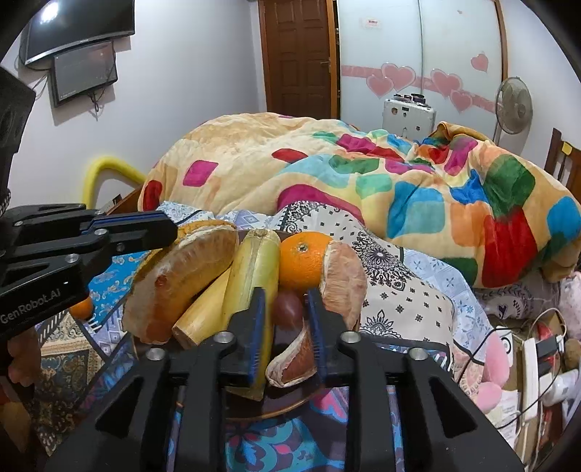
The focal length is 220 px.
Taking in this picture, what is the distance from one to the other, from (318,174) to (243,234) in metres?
0.231

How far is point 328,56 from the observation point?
1.745 metres

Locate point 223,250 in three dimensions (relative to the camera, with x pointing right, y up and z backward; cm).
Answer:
(-4.6, -0.8, -16.7)

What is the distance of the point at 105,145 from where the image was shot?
0.887m

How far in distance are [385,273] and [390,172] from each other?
33.8cm

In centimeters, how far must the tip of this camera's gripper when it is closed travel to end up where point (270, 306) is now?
1.1

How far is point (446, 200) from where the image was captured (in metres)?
0.364

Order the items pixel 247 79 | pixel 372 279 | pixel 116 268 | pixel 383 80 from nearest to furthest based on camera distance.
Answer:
pixel 372 279 < pixel 116 268 < pixel 383 80 < pixel 247 79

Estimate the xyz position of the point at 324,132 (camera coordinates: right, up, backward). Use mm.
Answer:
(146, 386, -729)

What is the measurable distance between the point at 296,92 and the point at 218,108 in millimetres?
966

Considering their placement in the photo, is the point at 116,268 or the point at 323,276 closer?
the point at 323,276

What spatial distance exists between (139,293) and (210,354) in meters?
0.082

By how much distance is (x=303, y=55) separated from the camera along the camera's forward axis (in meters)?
1.825

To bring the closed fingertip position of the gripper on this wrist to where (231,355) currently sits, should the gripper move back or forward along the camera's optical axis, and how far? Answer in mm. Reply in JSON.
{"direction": "back", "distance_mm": 60}

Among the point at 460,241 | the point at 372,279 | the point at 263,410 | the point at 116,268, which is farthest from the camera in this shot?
the point at 460,241

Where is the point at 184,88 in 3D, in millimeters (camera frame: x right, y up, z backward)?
(-762, 1167, -1310)

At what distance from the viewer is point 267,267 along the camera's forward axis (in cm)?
14.3

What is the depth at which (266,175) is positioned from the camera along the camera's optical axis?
471 mm

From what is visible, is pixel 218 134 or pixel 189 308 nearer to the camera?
pixel 189 308

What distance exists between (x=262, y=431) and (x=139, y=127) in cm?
157.1

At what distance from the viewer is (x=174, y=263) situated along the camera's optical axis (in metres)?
0.129

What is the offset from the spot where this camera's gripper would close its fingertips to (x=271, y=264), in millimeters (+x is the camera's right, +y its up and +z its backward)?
(-9, 21, -17)

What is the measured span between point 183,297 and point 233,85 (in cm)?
238.1

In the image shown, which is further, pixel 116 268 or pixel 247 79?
pixel 247 79

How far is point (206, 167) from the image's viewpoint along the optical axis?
520mm

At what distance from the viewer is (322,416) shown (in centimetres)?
11.4

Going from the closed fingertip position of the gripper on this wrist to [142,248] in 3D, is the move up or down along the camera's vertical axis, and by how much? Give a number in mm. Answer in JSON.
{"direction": "up", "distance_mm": 32}
